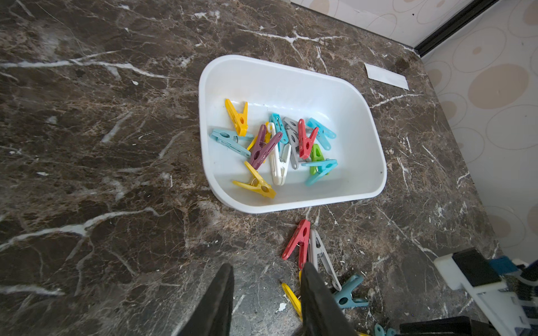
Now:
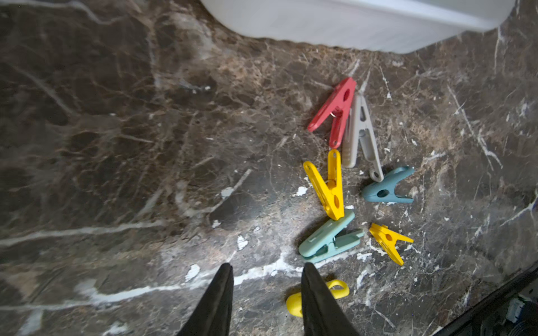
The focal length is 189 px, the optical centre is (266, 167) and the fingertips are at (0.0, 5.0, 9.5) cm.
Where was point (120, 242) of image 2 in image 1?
out of view
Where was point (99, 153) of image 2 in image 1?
[145, 299]
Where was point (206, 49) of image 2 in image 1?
[216, 218]
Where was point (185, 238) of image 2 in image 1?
out of view
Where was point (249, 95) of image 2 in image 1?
[242, 241]
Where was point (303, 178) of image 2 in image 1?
[283, 296]
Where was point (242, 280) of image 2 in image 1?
out of view
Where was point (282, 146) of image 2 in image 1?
[265, 272]
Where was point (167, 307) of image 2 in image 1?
out of view
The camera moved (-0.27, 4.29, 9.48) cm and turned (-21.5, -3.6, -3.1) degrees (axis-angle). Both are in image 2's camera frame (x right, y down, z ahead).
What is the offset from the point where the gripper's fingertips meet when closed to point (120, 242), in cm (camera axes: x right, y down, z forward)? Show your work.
Same point in image 1: out of view, so can't triangulate
Depth by eye ≈ 11.8 cm
Right of the camera ≈ -9.2 cm
Down from the camera ≈ 4.4 cm
Offset = (right, down, depth) - fingertips = (-9.2, 4.4, 11.8) - (0.0, 5.0, 9.5) = (-9.2, -0.6, 2.3) cm
Between the fingers? no
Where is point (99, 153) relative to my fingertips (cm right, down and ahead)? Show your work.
Same point in image 1: (145, 299)
Lens distortion: small
Corrected for the turn = (145, 299) rotated by (21.5, 3.6, 3.1) degrees = (174, 205)
Disparity in x = 174 - 99 = 75 px
Pixels from centre = 174 - 266 = -92 px
Depth = (focal length · move right - pixels from centre · move ahead) / disparity = (189 · (-0.27) - (-92) · 9.48) / 75 = (-51.03 - (-872.16)) / 75 = 821.13 / 75 = 10.9 cm
Right of the camera = (x - centre x) · depth / focal length = (99 - 266) · 10.9 / 189 = -9.6 cm
Down from the camera = (y - centre y) · depth / focal length = (153 - 167) · 10.9 / 189 = -0.8 cm
Offset = (right, down, depth) - fingertips = (-9.6, -0.8, 10.9) - (0.0, 5.0, 9.5) = (-9.6, -5.8, 1.4) cm
Between the fingers? no
